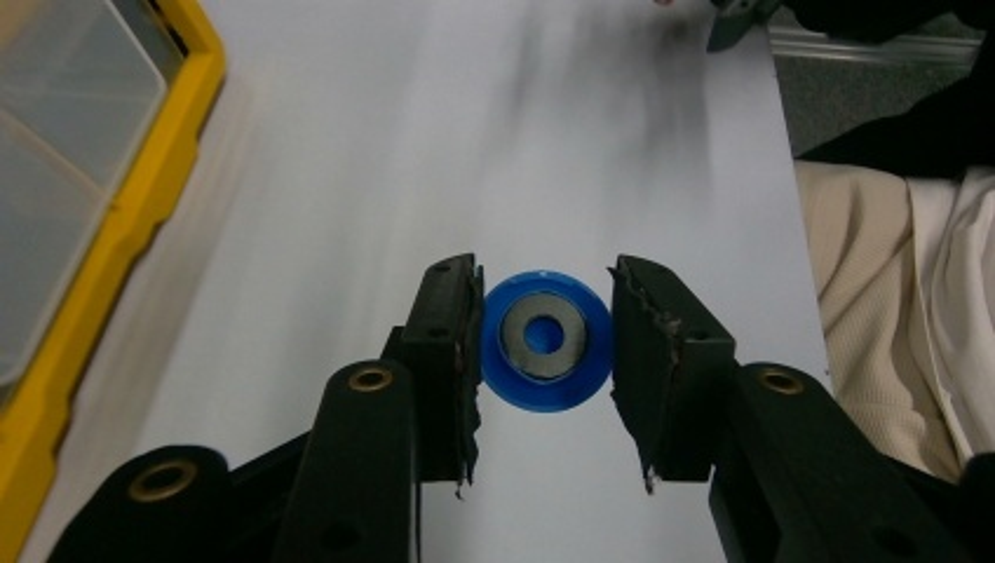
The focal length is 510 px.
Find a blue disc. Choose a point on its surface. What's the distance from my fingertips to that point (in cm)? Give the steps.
Where the fingertips would meet: at (544, 310), depth ≈ 11.2 cm
Blue disc: at (536, 392), depth ≈ 8.8 cm
Forward = object depth - fingertip depth = 8.8 - 11.2 = -2.4 cm
Right of the fingertips ≈ -0.4 cm
Down from the fingertips ≈ 1.3 cm
Distance = √(forward² + right² + down²) = √((-2.4)² + (-0.4)² + 1.3²) = 2.8 cm
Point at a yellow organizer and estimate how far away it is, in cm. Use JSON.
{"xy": [146, 179], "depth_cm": 27.9}
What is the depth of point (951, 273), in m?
0.32
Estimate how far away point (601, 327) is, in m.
0.09
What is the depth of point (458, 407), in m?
0.07
